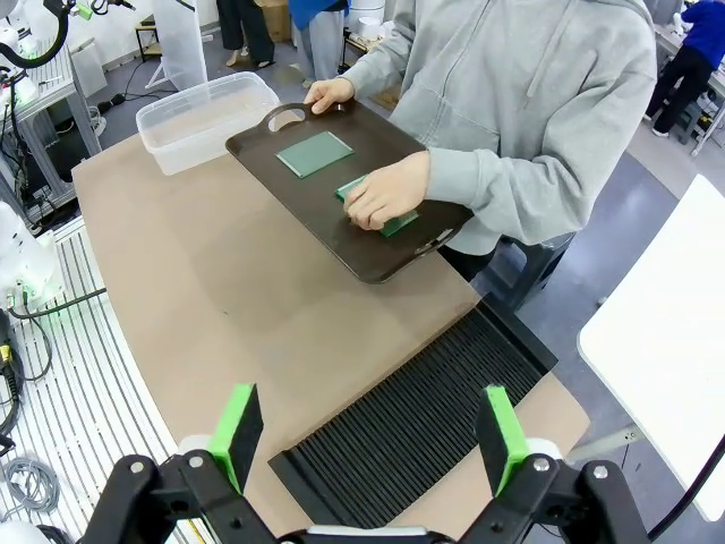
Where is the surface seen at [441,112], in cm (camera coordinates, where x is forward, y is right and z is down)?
(65.8, 13.9, -29.4)

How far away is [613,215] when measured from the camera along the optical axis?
217.5cm

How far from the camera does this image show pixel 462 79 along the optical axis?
0.59 m

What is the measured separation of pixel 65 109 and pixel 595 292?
3.15 meters

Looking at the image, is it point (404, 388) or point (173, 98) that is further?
point (173, 98)

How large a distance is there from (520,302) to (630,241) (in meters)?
1.07

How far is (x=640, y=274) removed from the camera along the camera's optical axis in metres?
0.83

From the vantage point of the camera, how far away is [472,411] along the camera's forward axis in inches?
24.22

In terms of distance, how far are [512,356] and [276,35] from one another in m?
2.99

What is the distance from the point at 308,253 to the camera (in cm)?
76.8

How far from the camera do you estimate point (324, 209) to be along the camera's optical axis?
62.2 cm

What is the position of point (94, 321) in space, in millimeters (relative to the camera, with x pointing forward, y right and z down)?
(782, -607, 90)

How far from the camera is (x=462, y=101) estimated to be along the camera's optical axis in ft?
2.01

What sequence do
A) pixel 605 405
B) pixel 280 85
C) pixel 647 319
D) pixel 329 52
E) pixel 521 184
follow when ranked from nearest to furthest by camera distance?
pixel 521 184 < pixel 647 319 < pixel 605 405 < pixel 329 52 < pixel 280 85

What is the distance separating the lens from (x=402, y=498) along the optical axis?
535 mm

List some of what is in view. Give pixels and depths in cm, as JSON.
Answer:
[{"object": "rack", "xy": [419, 421], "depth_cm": 60.2}]

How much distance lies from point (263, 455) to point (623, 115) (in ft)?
2.42

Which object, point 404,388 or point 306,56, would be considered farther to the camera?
point 306,56
